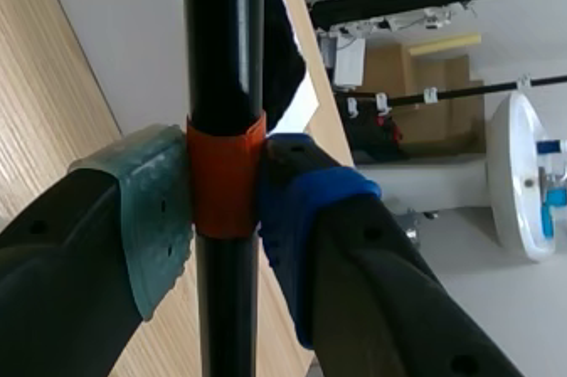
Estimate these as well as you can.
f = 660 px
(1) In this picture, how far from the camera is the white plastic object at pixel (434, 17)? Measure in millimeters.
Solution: About 2037 millimeters
